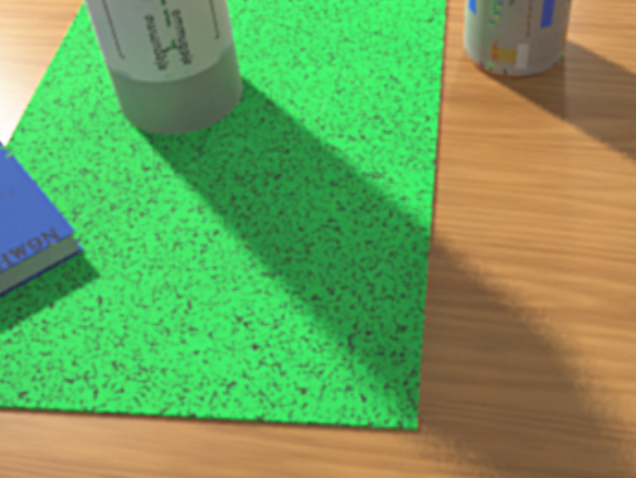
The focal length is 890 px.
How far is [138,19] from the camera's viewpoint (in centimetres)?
47.8

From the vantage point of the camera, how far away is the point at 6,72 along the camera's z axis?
0.59 metres

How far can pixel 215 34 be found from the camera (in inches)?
19.91

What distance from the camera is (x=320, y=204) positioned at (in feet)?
1.61

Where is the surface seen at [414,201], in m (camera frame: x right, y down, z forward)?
(0.053, -0.021, 0.487)

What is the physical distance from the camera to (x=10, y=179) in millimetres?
501

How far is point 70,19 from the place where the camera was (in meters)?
0.63

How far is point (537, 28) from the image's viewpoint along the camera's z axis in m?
0.52

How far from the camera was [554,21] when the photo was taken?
0.52 meters

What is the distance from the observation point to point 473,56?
0.56 m
